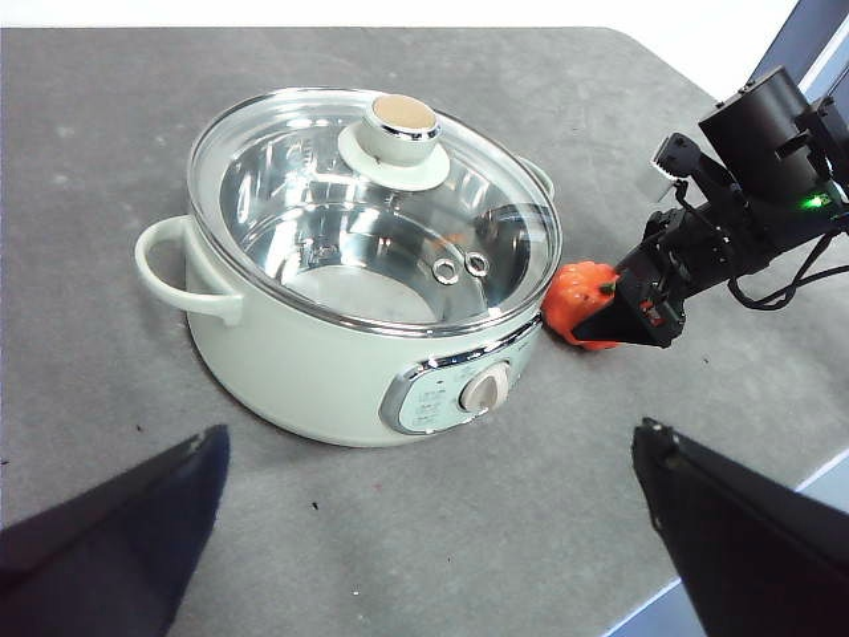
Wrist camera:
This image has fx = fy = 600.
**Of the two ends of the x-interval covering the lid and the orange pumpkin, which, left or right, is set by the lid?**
Left.

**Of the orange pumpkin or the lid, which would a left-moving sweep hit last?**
The lid.

